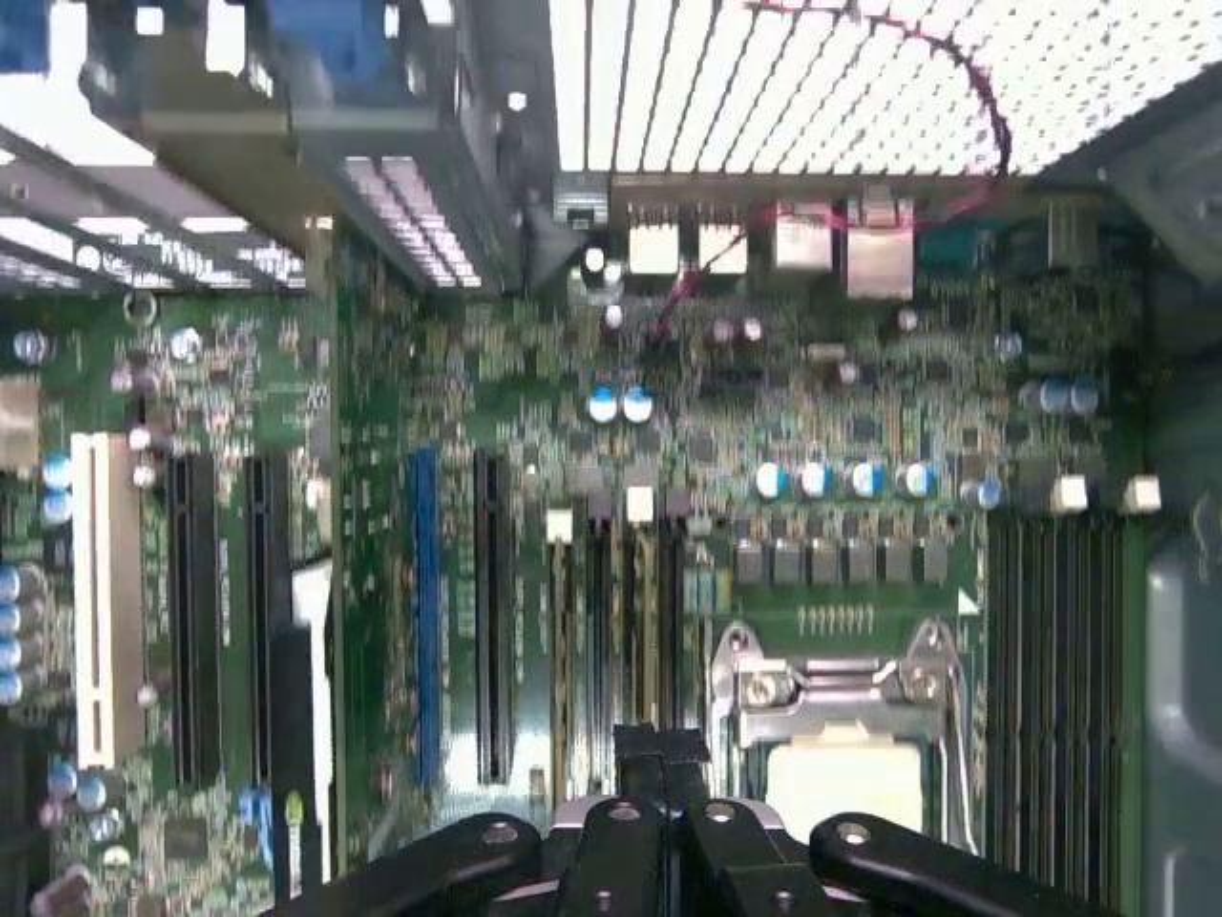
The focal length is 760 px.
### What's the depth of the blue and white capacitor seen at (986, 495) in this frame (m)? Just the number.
0.207

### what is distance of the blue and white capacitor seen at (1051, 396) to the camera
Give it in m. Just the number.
0.206

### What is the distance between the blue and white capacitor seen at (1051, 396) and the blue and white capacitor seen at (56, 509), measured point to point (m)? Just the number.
0.269

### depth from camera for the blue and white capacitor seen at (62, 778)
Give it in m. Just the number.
0.199

